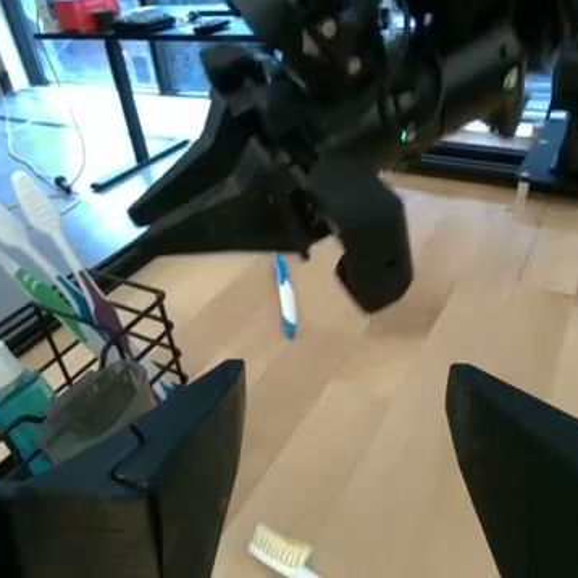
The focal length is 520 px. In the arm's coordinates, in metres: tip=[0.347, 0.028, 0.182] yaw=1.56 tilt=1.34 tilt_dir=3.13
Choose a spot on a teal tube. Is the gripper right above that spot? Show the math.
Teal tube: at (20, 402)
Where the gripper would land: below the picture
Offset right in the picture: about -0.163 m
Offset up in the picture: about 0.120 m
Picture right, in the arm's axes = (cos(yaw), sin(yaw)) = (cos(1.56), sin(1.56)) = (0.011, 1.000)
Picture up, in the arm's axes = (-sin(yaw), cos(yaw)) = (-1.000, 0.011)
Move = offset right * picture right + offset up * picture up = -0.163 * (0.011, 1.000) + 0.120 * (-1.000, 0.011) = (-0.122, -0.162) m
New position = tip + move = (0.347, 0.028) + (-0.122, -0.162) = (0.225, -0.134) m
Distance to move = sqrt((-0.122)^2 + (-0.162)^2) = 0.203 m
Lined up (within 0.02 m)? 0.203 >= 0.02, so no
